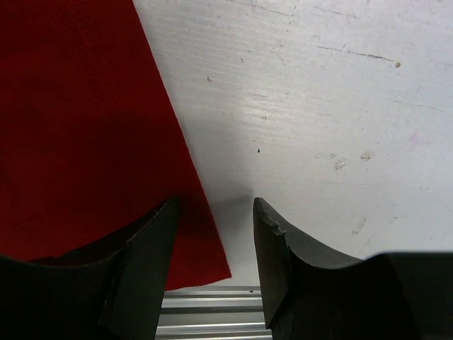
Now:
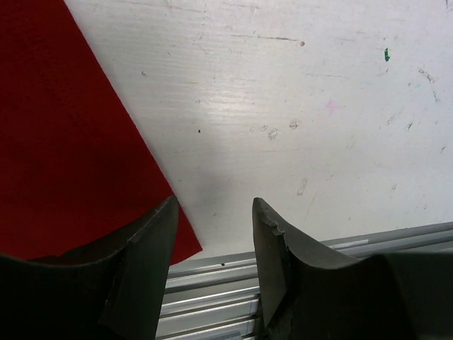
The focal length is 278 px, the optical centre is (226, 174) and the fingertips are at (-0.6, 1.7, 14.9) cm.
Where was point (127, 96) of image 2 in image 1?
[184, 102]
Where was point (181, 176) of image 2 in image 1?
[227, 197]
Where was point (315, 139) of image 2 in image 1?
[386, 176]
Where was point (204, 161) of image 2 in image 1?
[258, 184]
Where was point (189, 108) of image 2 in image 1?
[252, 123]
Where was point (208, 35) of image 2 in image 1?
[291, 43]
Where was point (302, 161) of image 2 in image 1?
[366, 198]
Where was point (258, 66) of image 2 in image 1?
[340, 86]
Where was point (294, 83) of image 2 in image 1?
[377, 110]
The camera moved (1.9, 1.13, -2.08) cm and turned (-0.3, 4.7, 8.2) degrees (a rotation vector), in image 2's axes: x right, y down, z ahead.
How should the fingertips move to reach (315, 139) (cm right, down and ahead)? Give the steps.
Match in image 1: (386, 176)
Lens distortion: small
With the camera's turn undone = (386, 176) rotated by (0.3, -4.7, -8.2) degrees = (356, 154)
Shift in x = 356 - 315 = 41 px
Pixels from centre = 356 - 226 = 130 px
Depth = (focal length · move right - pixels from centre · move ahead) / shift = (278 · 1.9 - 130 · (-2.08)) / 41 = (528.2 - (-270.4)) / 41 = 798.6 / 41 = 19.5 cm
Right of the camera = (x - centre x) · depth / focal length = (315 - 226) · 19.5 / 278 = 6.2 cm
Down from the camera = (y - centre y) · depth / focal length = (139 - 174) · 19.5 / 278 = -2.5 cm
From the fingertips = (right, down, depth) - fingertips = (6.2, -2.5, 19.5) - (-0.6, 1.7, 14.9) = (6.8, -4.2, 4.6) cm
Between the fingers? no
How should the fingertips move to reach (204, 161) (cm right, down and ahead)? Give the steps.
Match in image 1: (258, 184)
Lens distortion: small
With the camera's turn undone = (258, 184) rotated by (0.3, -4.7, -8.2) degrees = (236, 179)
Shift in x = 236 - 204 = 32 px
Pixels from centre = 236 - 226 = 10 px
Depth = (focal length · move right - pixels from centre · move ahead) / shift = (278 · 1.9 - 10 · (-2.08)) / 32 = (528.2 - (-20.8)) / 32 = 549 / 32 = 17.2 cm
Right of the camera = (x - centre x) · depth / focal length = (204 - 226) · 17.2 / 278 = -1.4 cm
Down from the camera = (y - centre y) · depth / focal length = (161 - 174) · 17.2 / 278 = -0.8 cm
From the fingertips = (right, down, depth) - fingertips = (-1.4, -0.8, 17.2) - (-0.6, 1.7, 14.9) = (-0.8, -2.5, 2.3) cm
Between the fingers? no
